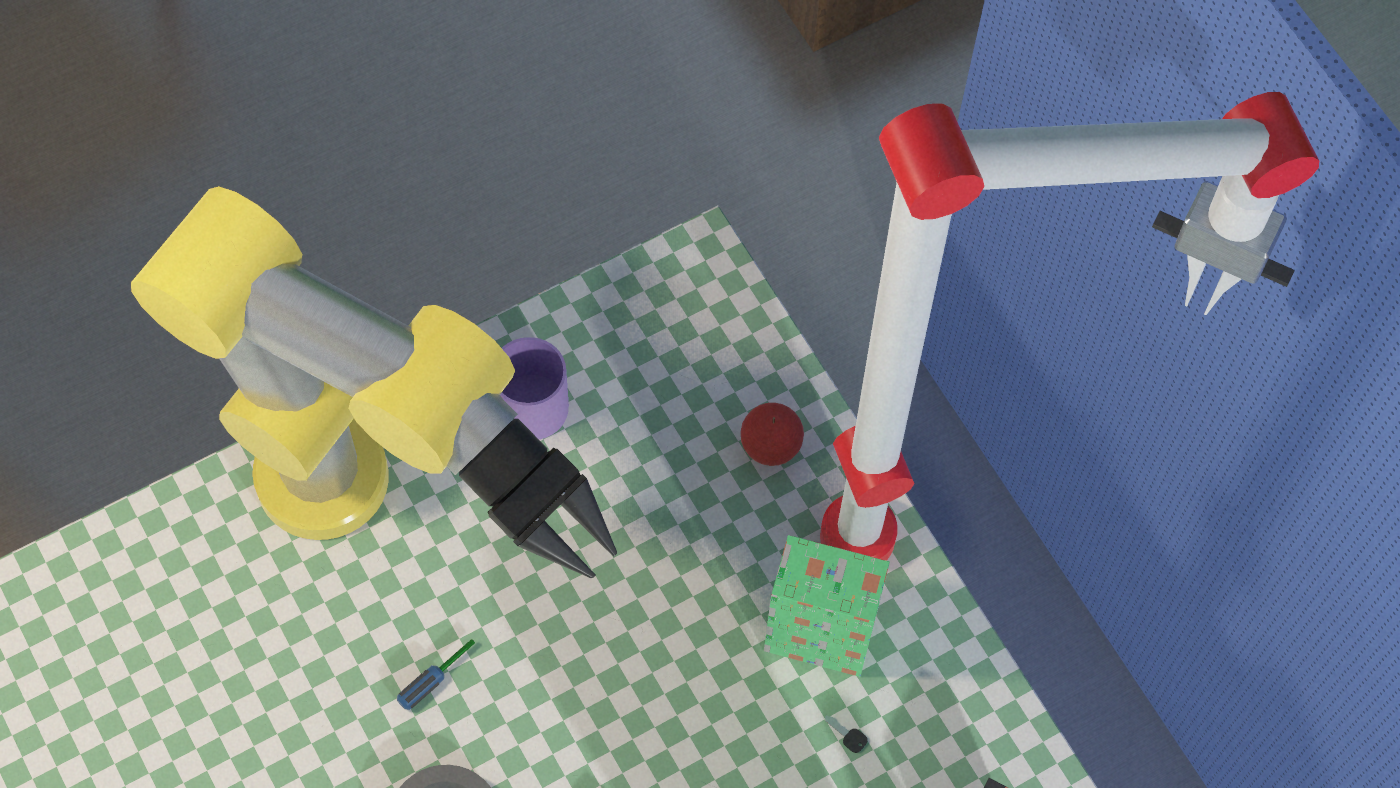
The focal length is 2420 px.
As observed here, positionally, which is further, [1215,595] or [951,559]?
[951,559]

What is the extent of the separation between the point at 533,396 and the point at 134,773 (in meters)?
0.558

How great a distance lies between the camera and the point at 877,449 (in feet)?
7.324

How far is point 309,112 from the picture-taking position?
350.5 centimetres

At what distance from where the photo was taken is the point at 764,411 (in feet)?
8.182

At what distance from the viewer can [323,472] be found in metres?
2.404

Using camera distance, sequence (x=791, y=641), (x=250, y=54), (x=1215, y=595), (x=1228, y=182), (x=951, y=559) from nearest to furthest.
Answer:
(x=1228, y=182) → (x=791, y=641) → (x=1215, y=595) → (x=951, y=559) → (x=250, y=54)

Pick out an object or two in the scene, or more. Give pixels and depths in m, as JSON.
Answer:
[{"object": "box", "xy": [824, 605], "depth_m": 2.292}, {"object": "key", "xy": [849, 736], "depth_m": 2.407}]

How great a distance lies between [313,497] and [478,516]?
171mm

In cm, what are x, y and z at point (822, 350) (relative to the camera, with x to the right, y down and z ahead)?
(17.0, -6.0, 336.1)

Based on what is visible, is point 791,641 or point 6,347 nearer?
point 791,641

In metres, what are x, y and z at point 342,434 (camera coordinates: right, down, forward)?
(-0.351, 0.040, 2.379)

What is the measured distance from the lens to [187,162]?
346.7cm

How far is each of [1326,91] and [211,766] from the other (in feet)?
4.048

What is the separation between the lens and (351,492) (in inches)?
97.31

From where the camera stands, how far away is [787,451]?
249.0cm

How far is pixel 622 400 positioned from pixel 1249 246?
75.1cm

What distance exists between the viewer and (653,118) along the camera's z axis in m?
3.512
